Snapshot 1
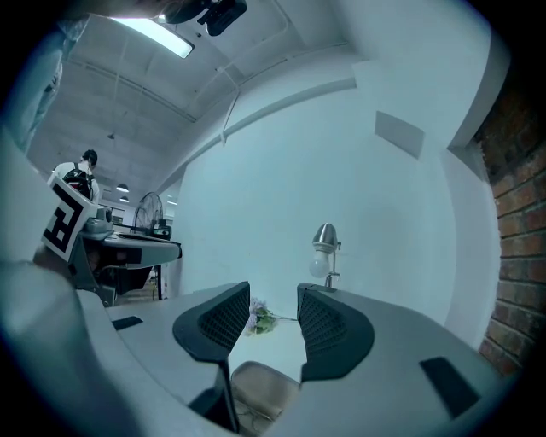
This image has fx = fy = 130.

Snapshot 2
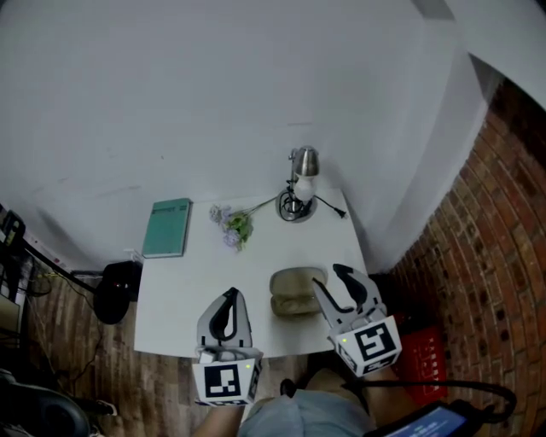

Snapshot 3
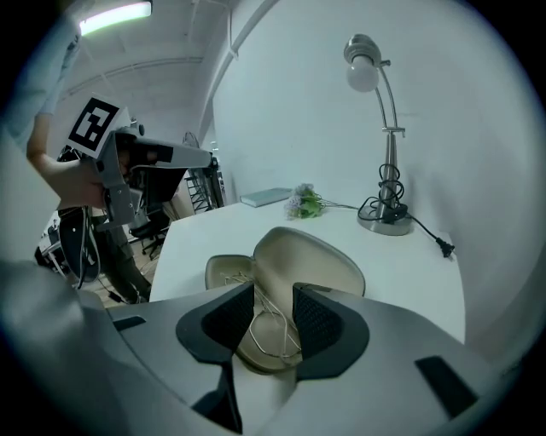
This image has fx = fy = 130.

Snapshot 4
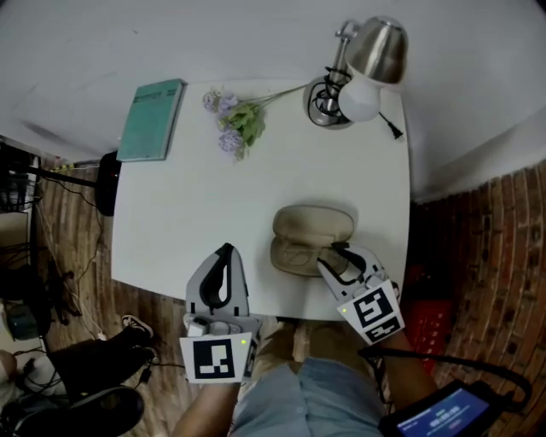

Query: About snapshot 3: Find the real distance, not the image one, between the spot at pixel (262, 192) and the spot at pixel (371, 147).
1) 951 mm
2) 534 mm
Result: 2
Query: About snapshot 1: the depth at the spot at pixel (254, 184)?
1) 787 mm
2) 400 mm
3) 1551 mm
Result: 1
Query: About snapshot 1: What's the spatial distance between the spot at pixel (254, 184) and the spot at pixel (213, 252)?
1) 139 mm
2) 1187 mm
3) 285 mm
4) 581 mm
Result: 4
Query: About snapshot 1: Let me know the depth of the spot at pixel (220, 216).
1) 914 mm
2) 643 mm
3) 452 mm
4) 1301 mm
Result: 1
